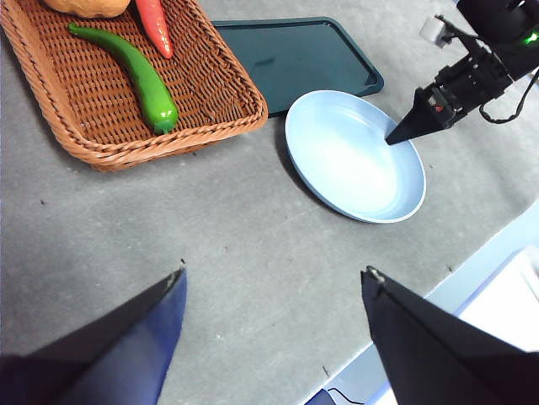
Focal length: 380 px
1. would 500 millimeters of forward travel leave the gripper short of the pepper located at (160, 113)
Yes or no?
no
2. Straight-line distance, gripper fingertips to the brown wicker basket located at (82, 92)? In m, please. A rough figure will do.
0.34 meters in a straight line.
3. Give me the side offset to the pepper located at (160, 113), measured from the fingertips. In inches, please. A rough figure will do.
Estimate: 4 inches left.
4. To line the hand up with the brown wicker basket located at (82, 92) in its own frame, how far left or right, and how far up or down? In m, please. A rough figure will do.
Go 0.19 meters left and 0.04 meters up.
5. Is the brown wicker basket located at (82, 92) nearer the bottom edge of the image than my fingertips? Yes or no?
No.
